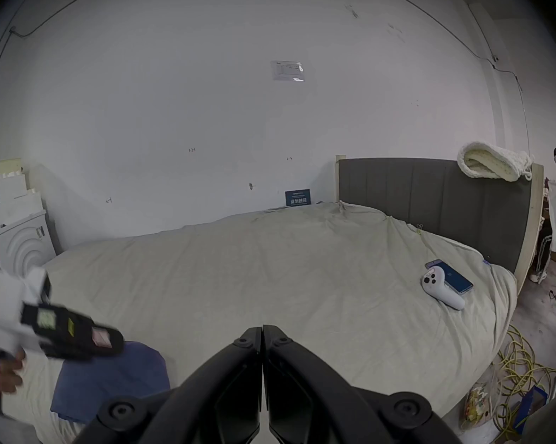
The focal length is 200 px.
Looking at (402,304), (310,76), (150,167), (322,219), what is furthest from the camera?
(310,76)

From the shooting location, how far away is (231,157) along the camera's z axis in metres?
1.189

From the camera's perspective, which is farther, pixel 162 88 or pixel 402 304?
pixel 162 88

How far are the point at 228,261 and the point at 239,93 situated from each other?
41.97 inches

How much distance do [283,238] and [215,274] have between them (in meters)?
0.311

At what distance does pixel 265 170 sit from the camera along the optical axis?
4.145ft

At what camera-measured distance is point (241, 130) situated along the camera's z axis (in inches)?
45.92

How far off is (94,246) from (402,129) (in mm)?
2487

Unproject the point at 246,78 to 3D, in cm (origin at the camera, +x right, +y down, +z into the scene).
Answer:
(-18.6, -93.5, 108.6)

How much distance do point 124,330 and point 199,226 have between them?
79.1 cm

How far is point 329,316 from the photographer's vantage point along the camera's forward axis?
0.356 metres

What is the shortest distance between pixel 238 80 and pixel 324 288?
1.294 meters

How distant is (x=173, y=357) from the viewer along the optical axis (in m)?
0.265

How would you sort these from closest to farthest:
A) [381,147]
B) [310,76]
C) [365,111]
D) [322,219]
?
[322,219], [310,76], [365,111], [381,147]

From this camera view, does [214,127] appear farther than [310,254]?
Yes

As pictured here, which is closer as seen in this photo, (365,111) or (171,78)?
(171,78)

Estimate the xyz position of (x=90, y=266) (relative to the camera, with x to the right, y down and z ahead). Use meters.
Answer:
(-0.823, 0.176, 0.606)

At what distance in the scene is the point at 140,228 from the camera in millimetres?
1125

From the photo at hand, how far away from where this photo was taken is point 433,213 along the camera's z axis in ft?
1.941

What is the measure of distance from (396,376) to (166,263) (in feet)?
2.370

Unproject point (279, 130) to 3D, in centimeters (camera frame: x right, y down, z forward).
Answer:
(1.2, -59.5, 122.4)

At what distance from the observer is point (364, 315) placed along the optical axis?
345 mm

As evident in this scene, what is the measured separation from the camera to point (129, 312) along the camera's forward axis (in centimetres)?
36.5
